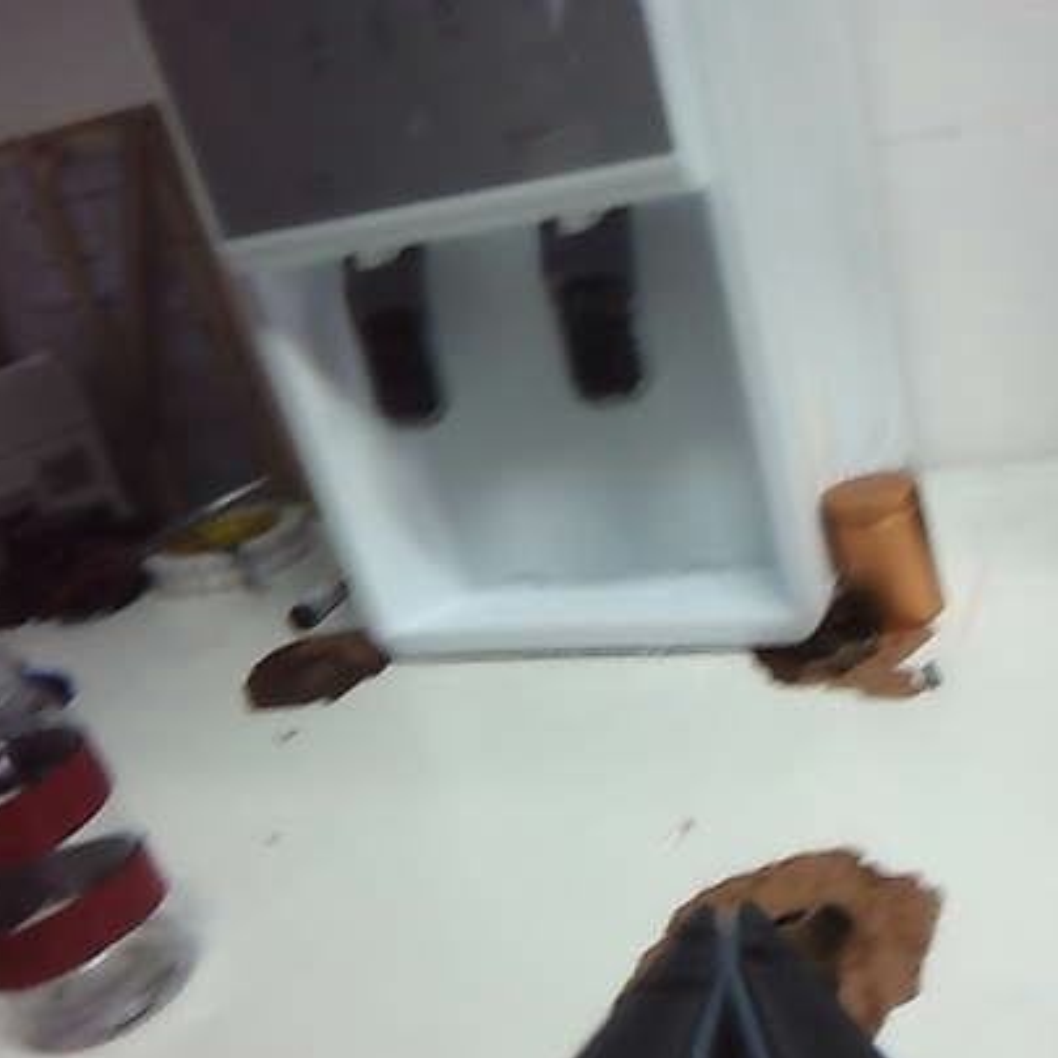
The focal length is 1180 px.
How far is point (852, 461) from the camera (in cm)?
60.5
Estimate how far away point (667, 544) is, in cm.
60.6
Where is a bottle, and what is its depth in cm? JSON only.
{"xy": [24, 850], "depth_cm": 36.3}
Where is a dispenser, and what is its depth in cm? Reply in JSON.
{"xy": [510, 534], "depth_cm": 63.4}
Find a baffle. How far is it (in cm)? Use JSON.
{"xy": [594, 301], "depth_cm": 50.0}
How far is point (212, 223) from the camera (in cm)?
53.1
